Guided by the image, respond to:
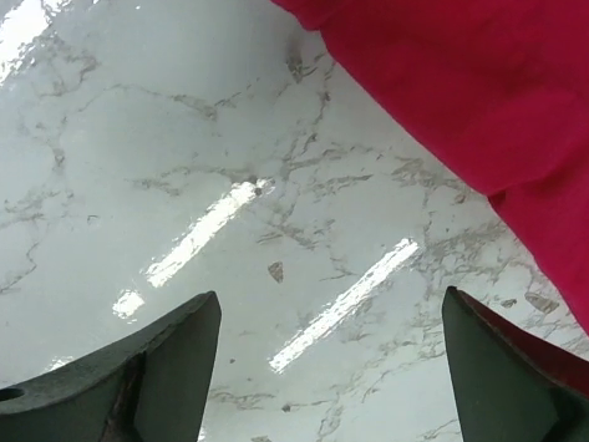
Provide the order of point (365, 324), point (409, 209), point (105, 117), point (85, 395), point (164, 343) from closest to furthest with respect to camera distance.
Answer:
point (85, 395), point (164, 343), point (105, 117), point (409, 209), point (365, 324)

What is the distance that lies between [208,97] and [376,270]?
105mm

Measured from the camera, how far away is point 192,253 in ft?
0.661

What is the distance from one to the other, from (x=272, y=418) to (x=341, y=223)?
114 mm

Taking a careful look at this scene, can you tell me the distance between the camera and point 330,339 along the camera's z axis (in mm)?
235

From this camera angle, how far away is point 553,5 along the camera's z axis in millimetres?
183

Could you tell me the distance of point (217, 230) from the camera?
0.655ft

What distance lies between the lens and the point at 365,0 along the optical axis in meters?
0.167

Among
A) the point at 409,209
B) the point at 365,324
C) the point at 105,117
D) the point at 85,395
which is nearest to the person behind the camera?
the point at 85,395

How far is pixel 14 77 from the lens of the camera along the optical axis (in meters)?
0.164

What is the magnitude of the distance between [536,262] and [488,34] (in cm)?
11.3

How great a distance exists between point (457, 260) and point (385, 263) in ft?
0.123

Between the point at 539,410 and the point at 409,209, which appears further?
the point at 409,209

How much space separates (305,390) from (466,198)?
124 mm

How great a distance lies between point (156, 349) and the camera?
101 mm

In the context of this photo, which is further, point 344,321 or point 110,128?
point 344,321

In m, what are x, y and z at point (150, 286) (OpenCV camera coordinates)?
(-0.059, 0.027, 0.204)

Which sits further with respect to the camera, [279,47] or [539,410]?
[279,47]

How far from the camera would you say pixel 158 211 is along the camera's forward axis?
191 millimetres

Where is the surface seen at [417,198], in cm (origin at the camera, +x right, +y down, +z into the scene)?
(5.4, -1.0, 21.1)

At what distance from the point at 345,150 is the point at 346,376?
0.397 ft

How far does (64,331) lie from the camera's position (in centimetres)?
20.6

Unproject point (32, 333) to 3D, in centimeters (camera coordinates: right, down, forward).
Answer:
(-10.5, 4.6, 20.3)
